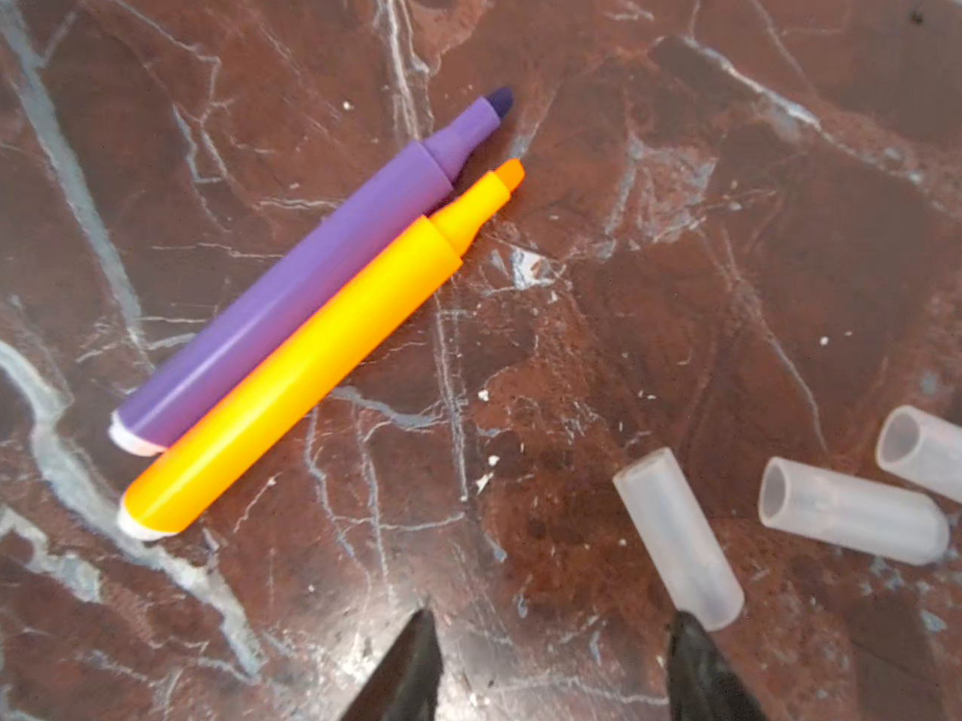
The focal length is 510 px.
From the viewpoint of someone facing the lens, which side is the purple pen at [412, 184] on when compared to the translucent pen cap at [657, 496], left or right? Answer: right
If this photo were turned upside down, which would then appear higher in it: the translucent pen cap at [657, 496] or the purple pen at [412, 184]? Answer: the translucent pen cap
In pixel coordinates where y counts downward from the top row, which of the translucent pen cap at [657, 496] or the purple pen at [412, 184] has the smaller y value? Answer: the purple pen
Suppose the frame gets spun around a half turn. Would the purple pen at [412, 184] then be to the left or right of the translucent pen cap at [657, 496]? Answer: right
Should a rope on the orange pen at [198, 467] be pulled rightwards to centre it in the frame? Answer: yes
